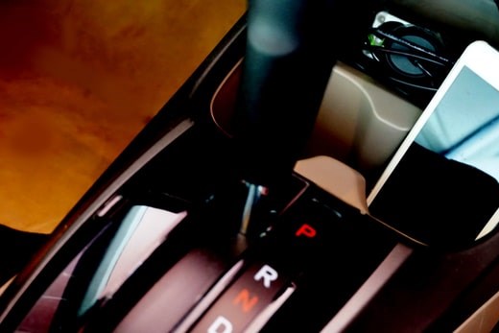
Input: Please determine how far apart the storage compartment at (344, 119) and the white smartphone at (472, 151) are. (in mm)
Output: The distance is about 82 millimetres.
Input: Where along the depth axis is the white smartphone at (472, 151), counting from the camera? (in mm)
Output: It's roughly 641 millimetres from the lens.
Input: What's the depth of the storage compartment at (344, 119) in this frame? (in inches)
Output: It's about 26.5 inches away.
